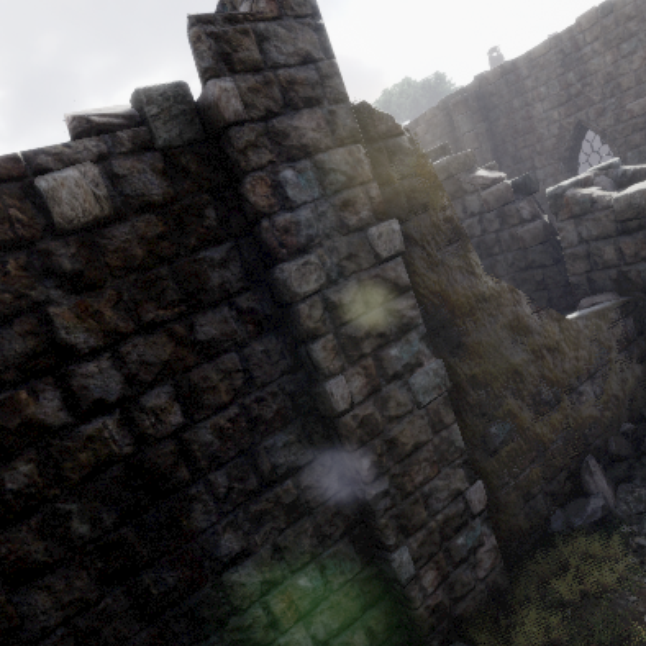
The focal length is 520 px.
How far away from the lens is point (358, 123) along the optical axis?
537 centimetres

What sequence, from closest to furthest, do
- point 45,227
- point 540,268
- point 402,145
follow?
point 45,227, point 402,145, point 540,268

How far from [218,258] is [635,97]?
16364mm

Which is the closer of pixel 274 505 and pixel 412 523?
pixel 274 505

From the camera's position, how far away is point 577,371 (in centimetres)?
680

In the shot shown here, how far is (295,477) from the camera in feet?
15.3

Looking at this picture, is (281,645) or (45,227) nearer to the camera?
(45,227)

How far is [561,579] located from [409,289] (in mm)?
3520

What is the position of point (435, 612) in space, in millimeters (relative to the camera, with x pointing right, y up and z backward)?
(1137, -2918, -4938)

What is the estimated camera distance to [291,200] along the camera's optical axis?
454 centimetres

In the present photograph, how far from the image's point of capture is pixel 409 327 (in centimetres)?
508

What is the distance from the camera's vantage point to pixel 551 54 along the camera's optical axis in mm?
17427

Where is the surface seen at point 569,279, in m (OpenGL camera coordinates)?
(4.05, 0.69, -8.44)

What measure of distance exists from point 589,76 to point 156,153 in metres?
16.8

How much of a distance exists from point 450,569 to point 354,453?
175cm

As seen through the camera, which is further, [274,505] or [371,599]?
[371,599]

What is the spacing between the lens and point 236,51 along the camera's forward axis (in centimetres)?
442

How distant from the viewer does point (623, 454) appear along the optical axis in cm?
691

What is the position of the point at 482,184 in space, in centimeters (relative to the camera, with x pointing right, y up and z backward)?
(294, 248, -969)

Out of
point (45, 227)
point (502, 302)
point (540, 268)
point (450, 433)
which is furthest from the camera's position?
point (540, 268)

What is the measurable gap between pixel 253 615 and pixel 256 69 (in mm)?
4558

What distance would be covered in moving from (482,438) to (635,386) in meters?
3.26

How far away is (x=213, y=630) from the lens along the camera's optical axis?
4.20 meters
